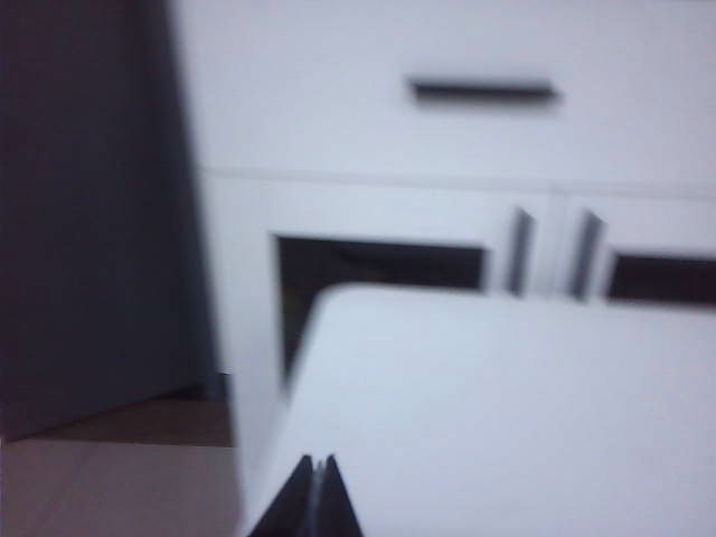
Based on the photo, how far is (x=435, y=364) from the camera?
452 mm

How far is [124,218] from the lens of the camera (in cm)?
127.5

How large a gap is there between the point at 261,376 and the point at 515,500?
1.433 feet

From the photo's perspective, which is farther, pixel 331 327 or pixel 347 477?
pixel 331 327

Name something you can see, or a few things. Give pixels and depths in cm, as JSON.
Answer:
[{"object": "white table", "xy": [503, 414], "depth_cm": 39.7}]

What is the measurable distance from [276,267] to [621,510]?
43.3cm

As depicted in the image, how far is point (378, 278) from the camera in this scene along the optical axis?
62.4 centimetres

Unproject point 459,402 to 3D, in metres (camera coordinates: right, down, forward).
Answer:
(0.073, 0.106, 0.407)

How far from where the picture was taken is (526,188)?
56.6 centimetres

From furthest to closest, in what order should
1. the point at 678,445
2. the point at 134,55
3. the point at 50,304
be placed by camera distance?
the point at 50,304 → the point at 134,55 → the point at 678,445

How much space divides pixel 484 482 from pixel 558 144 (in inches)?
14.41

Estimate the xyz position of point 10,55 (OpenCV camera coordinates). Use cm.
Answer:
(-72.8, -43.8, 103.2)

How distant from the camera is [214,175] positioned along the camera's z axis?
1.887ft

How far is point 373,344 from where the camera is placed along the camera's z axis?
47.8 cm

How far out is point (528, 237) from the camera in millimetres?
588

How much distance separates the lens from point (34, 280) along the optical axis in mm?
1230

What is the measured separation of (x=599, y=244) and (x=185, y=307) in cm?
119.4

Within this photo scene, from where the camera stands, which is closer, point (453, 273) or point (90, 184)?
point (453, 273)
